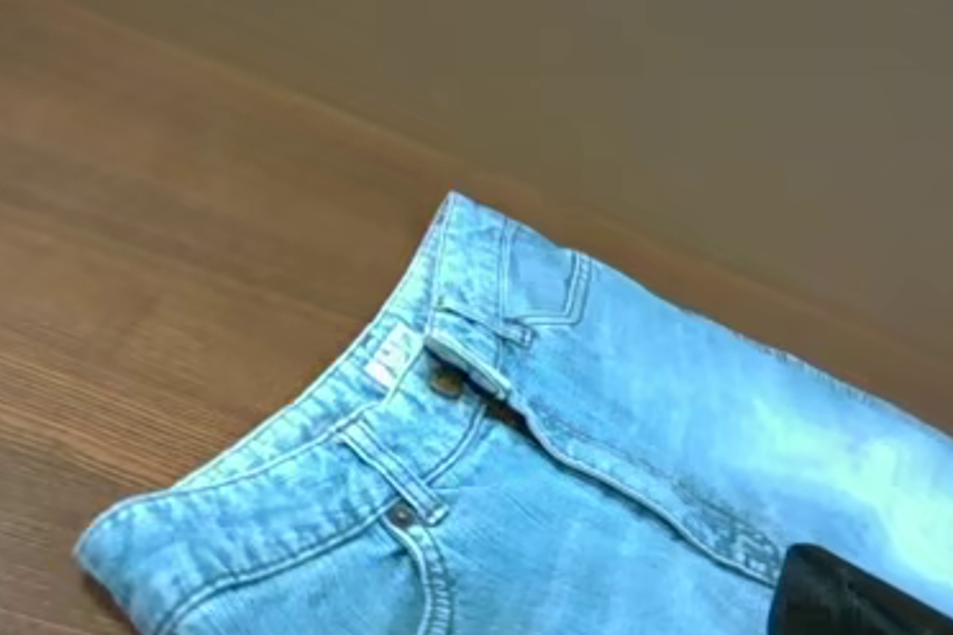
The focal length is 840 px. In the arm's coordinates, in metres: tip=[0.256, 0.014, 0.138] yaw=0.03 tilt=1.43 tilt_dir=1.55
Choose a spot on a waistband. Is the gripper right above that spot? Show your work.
Waistband: pixel (344, 454)
Spot straight below the gripper: below the picture
Gap right in the picture ≈ 0.043 m
Gap up in the picture ≈ 0.176 m
Picture right, in the arm's axes = (cos(yaw), sin(yaw)) = (cos(0.03), sin(0.03)) = (1.000, 0.030)
Picture up, in the arm's axes = (-sin(yaw), cos(yaw)) = (-0.030, 1.000)
Move = gap right * picture right + gap up * picture up = 0.043 * (1.000, 0.030) + 0.176 * (-0.030, 1.000) = (0.038, 0.177) m
New position = tip + move = (0.256, 0.014) + (0.038, 0.177) = (0.294, 0.191) m
Length of the move = sqrt(0.038^2 + 0.177^2) = 0.181 m
Lined up (within 0.02 m)? 0.181 >= 0.02, so no
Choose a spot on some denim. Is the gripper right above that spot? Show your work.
Denim: pixel (464, 564)
Spot straight below the gripper: below the picture
Gap right in the picture ≈ 0.093 m
Gap up in the picture ≈ 0.138 m
Picture right, in the arm's axes = (cos(yaw), sin(yaw)) = (cos(0.03), sin(0.03)) = (1.000, 0.030)
Picture up, in the arm's axes = (-sin(yaw), cos(yaw)) = (-0.030, 1.000)
Move = gap right * picture right + gap up * picture up = 0.093 * (1.000, 0.030) + 0.138 * (-0.030, 1.000) = (0.089, 0.141) m
New position = tip + move = (0.256, 0.014) + (0.089, 0.141) = (0.345, 0.155) m
Length of the move = sqrt(0.089^2 + 0.141^2) = 0.167 m
Lined up (within 0.02 m)? 0.167 >= 0.02, so no
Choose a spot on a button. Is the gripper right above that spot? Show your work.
Button: pixel (447, 382)
Spot straight below the gripper: below the picture
Gap right in the picture ≈ 0.092 m
Gap up in the picture ≈ 0.241 m
Picture right, in the arm's axes = (cos(yaw), sin(yaw)) = (cos(0.03), sin(0.03)) = (1.000, 0.030)
Picture up, in the arm's axes = (-sin(yaw), cos(yaw)) = (-0.030, 1.000)
Move = gap right * picture right + gap up * picture up = 0.092 * (1.000, 0.030) + 0.241 * (-0.030, 1.000) = (0.085, 0.244) m
New position = tip + move = (0.256, 0.014) + (0.085, 0.244) = (0.341, 0.258) m
Length of the move = sqrt(0.085^2 + 0.244^2) = 0.258 m
Lined up (within 0.02 m)? 0.258 >= 0.02, so no
